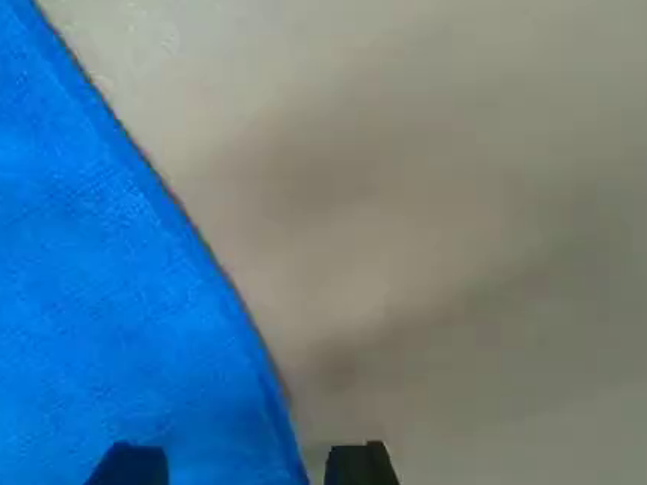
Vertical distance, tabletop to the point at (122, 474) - 5.5cm.
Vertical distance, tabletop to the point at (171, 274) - 0.0cm.
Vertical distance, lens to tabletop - 15.9cm.
